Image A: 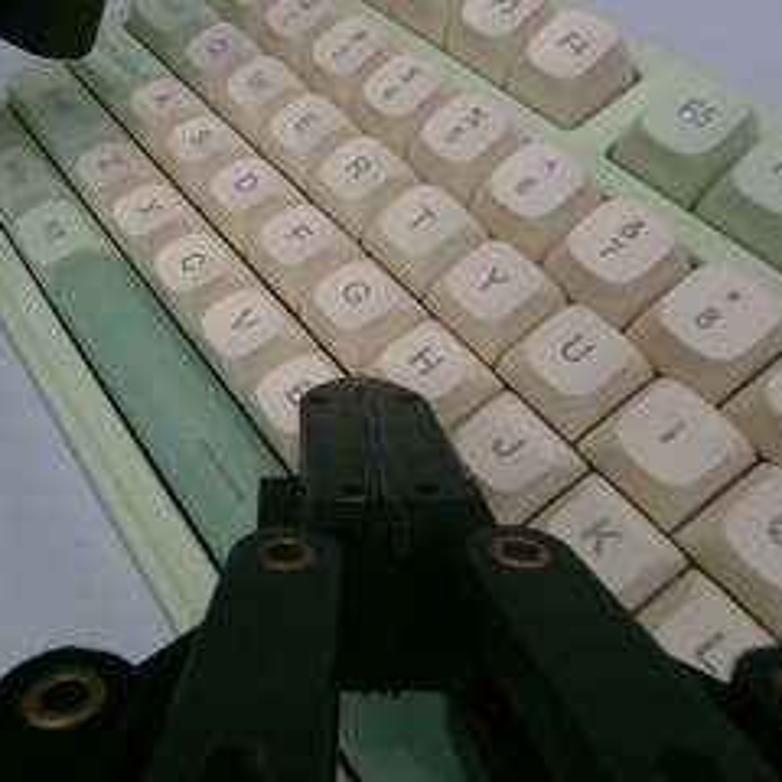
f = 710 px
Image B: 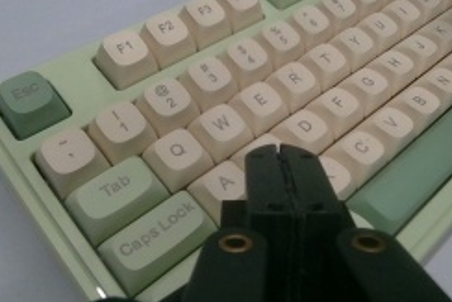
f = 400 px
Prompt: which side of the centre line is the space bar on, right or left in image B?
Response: right

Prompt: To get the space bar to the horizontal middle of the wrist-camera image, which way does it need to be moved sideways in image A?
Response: right

